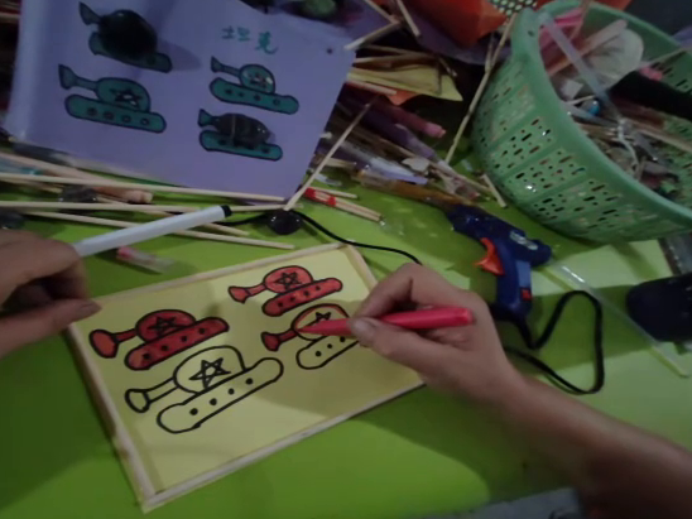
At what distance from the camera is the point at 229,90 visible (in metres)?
0.259

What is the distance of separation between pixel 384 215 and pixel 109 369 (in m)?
0.243

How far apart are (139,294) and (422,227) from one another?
0.227m

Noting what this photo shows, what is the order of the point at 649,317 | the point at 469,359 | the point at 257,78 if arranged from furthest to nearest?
the point at 649,317 > the point at 257,78 > the point at 469,359

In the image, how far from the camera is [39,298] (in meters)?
0.200

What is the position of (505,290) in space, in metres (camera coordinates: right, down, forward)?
(0.128, 0.034, 0.330)

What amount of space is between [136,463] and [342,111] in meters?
0.357

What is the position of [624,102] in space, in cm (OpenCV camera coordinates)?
(29.5, -22.0, 45.4)

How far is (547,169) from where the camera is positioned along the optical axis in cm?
33.4

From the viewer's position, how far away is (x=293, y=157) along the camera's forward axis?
286 mm

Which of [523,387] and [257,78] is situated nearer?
[523,387]

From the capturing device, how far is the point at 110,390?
0.202 meters

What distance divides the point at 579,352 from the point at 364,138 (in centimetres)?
30.7

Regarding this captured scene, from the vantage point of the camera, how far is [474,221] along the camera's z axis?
1.116 ft

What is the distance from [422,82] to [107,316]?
1.138 feet

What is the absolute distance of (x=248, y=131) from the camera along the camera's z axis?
0.871ft

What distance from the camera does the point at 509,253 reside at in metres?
0.338

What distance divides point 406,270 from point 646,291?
1.011 ft

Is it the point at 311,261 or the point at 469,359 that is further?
the point at 311,261

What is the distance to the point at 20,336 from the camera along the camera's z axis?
0.172 meters

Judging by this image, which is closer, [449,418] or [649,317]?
[449,418]

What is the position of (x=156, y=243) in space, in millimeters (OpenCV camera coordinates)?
(-120, -13, 246)

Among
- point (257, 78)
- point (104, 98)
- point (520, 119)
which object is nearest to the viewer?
point (104, 98)
